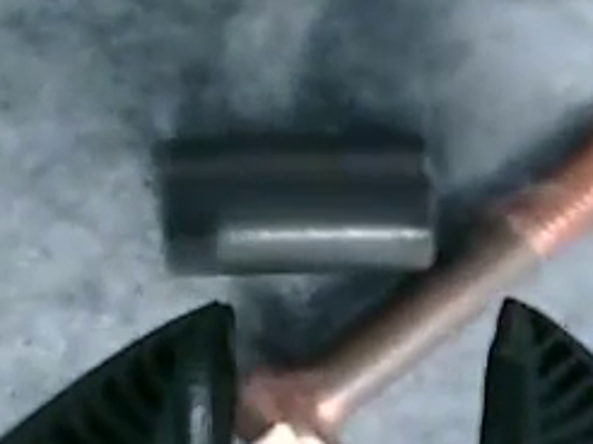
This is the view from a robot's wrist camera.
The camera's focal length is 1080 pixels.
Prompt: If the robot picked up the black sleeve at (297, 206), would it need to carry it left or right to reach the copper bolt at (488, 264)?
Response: right

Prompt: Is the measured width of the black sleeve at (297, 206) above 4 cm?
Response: no

